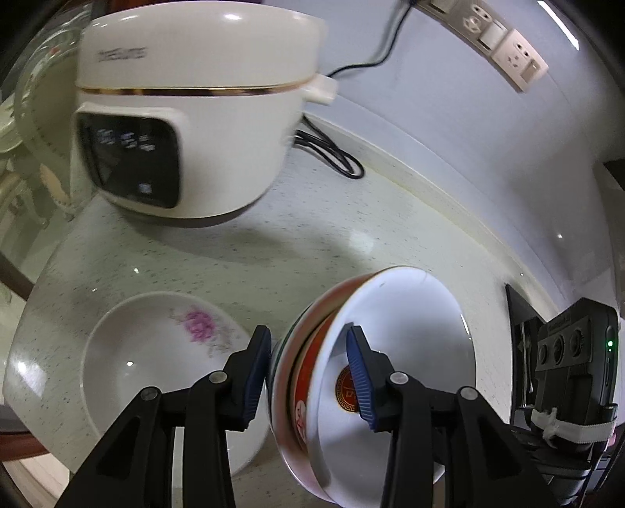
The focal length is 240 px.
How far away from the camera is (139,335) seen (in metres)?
0.141

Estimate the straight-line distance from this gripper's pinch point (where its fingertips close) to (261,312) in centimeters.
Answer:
8.1

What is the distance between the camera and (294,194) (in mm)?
282

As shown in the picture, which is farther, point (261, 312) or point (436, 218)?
point (436, 218)

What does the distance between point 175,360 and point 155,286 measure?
0.069 meters

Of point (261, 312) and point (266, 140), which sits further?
point (261, 312)

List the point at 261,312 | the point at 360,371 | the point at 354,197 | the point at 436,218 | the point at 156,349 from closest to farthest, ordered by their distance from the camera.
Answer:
the point at 360,371, the point at 156,349, the point at 261,312, the point at 354,197, the point at 436,218

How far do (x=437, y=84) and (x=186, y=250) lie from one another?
399mm

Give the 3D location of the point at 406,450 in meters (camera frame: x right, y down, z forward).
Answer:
(0.023, 0.043, 0.040)

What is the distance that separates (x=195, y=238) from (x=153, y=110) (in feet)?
0.446

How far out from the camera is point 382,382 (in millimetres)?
68

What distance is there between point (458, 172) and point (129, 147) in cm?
45.6

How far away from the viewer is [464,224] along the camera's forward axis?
0.406 meters

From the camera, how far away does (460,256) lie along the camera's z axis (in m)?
0.369

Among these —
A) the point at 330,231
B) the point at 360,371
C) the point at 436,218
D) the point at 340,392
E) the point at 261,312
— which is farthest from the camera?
the point at 436,218

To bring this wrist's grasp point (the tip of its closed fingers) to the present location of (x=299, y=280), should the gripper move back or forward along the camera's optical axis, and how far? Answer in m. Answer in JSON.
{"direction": "forward", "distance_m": 0.099}

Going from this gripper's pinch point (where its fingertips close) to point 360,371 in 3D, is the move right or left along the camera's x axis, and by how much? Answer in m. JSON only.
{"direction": "right", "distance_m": 0.020}

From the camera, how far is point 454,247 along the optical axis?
0.373 m

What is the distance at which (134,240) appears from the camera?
0.185m

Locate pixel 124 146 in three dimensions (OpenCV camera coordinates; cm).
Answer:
(-11.4, -7.6, 10.2)

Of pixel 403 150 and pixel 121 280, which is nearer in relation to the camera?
pixel 121 280

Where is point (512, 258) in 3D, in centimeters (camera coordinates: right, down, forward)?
(50.6, -2.4, 42.8)

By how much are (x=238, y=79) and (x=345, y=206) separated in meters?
0.226

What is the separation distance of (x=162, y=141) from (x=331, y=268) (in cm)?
19.5

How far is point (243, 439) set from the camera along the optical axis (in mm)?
132

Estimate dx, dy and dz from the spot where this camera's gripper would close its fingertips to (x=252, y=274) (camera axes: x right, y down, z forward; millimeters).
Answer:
(-49, -29, 84)

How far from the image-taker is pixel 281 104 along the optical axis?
141 millimetres
